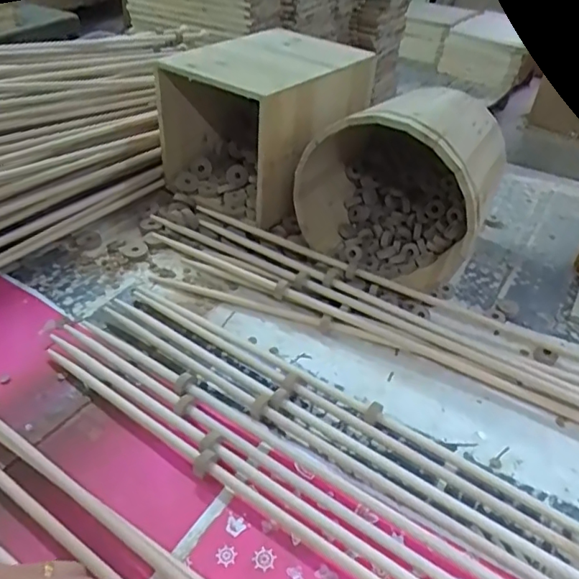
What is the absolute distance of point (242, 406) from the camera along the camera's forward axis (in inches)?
21.90

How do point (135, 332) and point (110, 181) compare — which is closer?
point (135, 332)

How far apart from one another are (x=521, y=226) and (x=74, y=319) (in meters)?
0.654

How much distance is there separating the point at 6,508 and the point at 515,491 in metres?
0.456

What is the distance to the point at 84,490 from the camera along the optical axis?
46.6 cm

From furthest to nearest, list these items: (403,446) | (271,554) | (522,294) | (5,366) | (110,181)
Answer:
(110,181), (522,294), (5,366), (403,446), (271,554)

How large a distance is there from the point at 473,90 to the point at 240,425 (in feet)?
7.450

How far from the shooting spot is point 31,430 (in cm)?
52.1

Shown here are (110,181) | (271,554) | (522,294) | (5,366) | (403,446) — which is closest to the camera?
(271,554)

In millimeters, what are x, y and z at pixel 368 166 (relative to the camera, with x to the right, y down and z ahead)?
(114, -176, 760)

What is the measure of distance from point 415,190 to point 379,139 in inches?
3.68

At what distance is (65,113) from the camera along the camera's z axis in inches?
30.43

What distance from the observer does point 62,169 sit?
73.1 cm

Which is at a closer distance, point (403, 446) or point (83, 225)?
point (403, 446)

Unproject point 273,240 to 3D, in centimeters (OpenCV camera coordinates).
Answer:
(-2.3, -6.9, 74.0)

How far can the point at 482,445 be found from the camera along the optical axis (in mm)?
526

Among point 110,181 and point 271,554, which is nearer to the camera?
point 271,554

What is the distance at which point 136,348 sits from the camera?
1.994 feet

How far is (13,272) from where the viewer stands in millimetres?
704

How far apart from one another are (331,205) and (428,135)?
0.699ft

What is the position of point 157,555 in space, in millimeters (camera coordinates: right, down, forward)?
(-107, 217, 433)

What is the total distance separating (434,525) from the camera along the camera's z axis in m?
0.462

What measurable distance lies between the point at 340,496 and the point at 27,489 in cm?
28.0
